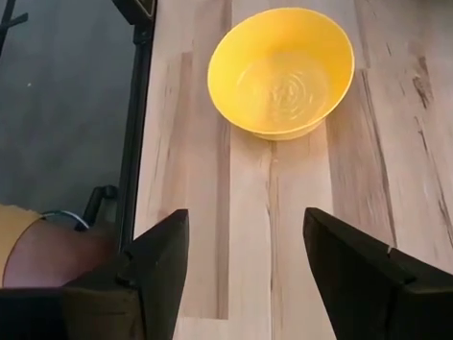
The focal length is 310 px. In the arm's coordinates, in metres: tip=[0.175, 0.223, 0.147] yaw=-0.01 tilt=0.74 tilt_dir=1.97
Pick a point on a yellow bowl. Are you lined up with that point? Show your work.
Yellow bowl: at (282, 60)
Going straight down, the gripper lands at: (300, 248)
Error right in the picture ≈ -0.004 m
Error up in the picture ≈ 0.178 m
Picture right, in the arm's axes = (cos(yaw), sin(yaw)) = (cos(-0.01), sin(-0.01)) = (1.000, -0.010)
Picture up, in the arm's axes = (-sin(yaw), cos(yaw)) = (0.010, 1.000)
Move = error right × picture right + error up × picture up = -0.004 × (1.000, -0.010) + 0.178 × (0.010, 1.000) = (-0.002, 0.178) m
Goal = tip + move = (0.175, 0.223) + (-0.002, 0.178) = (0.173, 0.401) m
Distance to move = √((-0.002)² + 0.178²) = 0.178 m
Lined up (within 0.02 m)? 0.178 ≥ 0.02, so no
